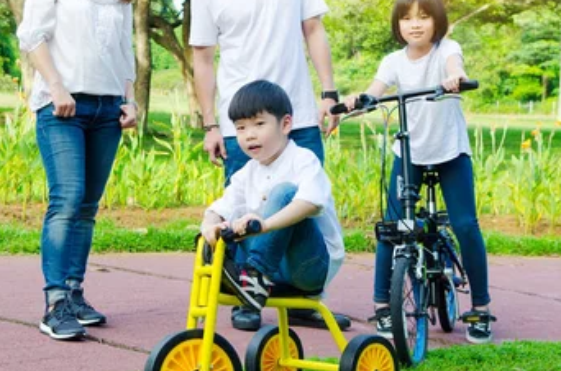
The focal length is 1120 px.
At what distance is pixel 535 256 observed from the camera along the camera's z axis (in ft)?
27.1

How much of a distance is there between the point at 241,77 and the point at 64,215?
933mm

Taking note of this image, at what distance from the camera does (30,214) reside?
8.09 metres

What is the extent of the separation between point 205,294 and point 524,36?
57.2m

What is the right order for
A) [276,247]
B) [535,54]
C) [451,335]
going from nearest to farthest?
1. [276,247]
2. [451,335]
3. [535,54]

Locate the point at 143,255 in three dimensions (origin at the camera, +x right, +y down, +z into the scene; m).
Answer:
(-0.88, 0.45, 7.24)

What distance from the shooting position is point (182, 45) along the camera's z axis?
29808 millimetres

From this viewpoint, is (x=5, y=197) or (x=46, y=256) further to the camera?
(x=5, y=197)

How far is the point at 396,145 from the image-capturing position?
4.81m

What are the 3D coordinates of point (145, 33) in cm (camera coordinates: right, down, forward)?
(-308, -345, 2533)

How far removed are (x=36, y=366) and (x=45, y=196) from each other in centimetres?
468

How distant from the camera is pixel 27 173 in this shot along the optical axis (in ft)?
26.4

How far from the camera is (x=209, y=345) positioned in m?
3.34

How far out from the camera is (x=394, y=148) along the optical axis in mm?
4806

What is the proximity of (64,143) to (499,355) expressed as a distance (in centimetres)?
194

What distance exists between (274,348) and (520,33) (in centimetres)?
5554

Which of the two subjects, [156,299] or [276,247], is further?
[156,299]

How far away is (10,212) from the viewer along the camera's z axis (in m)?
8.06

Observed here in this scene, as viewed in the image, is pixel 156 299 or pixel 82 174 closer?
pixel 82 174

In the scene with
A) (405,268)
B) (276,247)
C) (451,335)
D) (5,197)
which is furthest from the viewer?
(5,197)

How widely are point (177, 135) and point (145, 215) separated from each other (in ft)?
2.22

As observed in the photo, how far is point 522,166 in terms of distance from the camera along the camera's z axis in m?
9.21

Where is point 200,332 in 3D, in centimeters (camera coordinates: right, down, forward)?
(-24, 44, 338)
